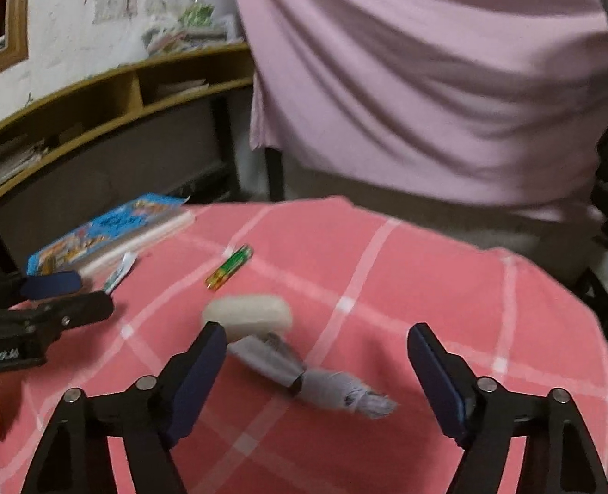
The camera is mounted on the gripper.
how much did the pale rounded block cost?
can't tell from the photo
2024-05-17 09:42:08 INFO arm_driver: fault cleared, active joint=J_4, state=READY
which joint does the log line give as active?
The active joint is J_4.
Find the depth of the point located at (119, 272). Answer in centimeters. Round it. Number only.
20
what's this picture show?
A gripper's dark jaws are over a red striped cloth with a few small items on it, with a shelf and a hanging pink cloth behind.
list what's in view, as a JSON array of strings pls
["gripper jaws", "red cloth with pale stripes", "pale rounded block", "crumpled grey item", "small green and orange item", "blue illustrated book or box", "hanging pink cloth", "wooden shelf"]
